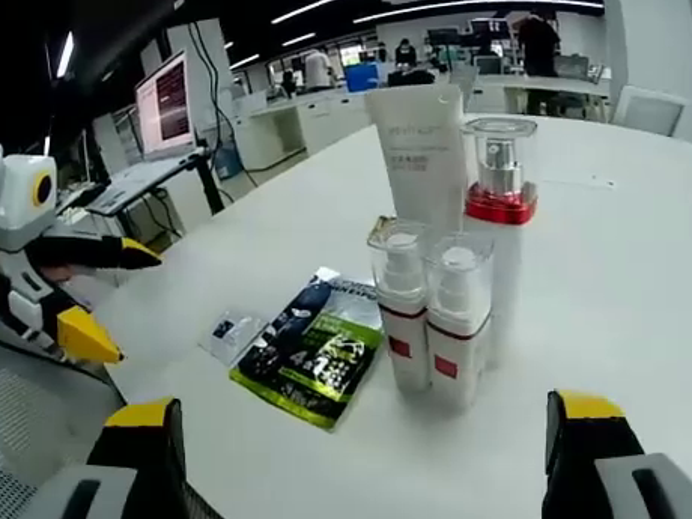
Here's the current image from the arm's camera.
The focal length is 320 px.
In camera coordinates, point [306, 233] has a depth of 18 inches.
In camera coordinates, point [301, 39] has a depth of 184 inches.
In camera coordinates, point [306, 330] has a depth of 11 inches.
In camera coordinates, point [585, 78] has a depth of 96 inches.
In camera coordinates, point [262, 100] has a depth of 134 inches.
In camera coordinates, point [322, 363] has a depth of 10 inches.
